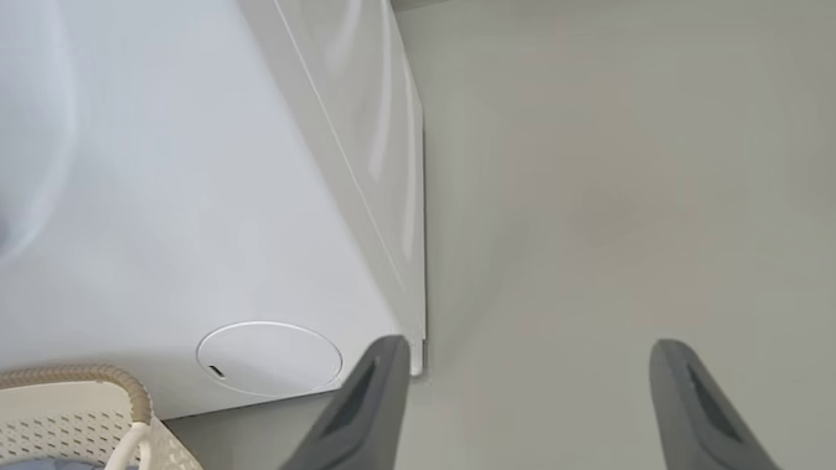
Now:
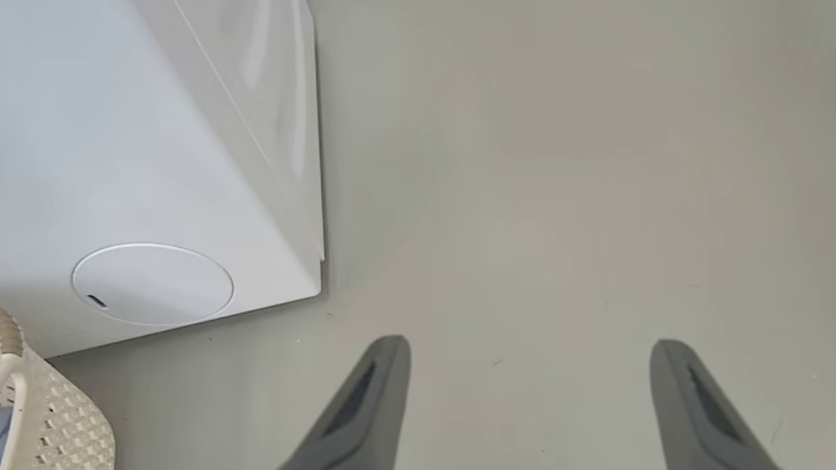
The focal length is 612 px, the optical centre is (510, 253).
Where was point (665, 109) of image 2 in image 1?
[770, 202]
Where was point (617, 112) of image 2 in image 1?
[719, 203]
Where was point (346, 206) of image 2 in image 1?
[448, 287]
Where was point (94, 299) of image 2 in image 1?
[215, 369]
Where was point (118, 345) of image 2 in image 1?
[230, 412]
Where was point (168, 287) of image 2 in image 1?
[281, 361]
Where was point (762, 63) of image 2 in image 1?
out of view
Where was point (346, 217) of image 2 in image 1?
[447, 298]
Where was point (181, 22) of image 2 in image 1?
[325, 123]
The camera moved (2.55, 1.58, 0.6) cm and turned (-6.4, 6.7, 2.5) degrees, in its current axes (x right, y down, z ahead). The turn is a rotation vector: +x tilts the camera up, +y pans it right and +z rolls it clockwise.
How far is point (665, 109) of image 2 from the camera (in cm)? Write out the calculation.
In image 1: (770, 202)
Lens distortion: small
With the camera's turn undone = (770, 202) rotated by (6.4, -6.7, -2.5) degrees = (689, 126)
Parallax in x = 689 - 665 = 24 px
Pixels from centre = 689 - 510 = 179 px
Depth = (focal length · move right - pixels from centre · move ahead) / parallax = (612 · 2.55 - 179 · 0.6) / 24 = (1560.6 - 107.4) / 24 = 1453.2 / 24 = 60.6 cm
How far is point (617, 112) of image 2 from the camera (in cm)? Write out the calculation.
In image 1: (719, 203)
Lens distortion: small
With the camera's turn undone = (719, 203) rotated by (6.4, -6.7, -2.5) degrees = (641, 129)
Parallax in x = 641 - 617 = 24 px
Pixels from centre = 641 - 510 = 131 px
Depth = (focal length · move right - pixels from centre · move ahead) / parallax = (612 · 2.55 - 131 · 0.6) / 24 = (1560.6 - 78.6) / 24 = 1482 / 24 = 61.8 cm
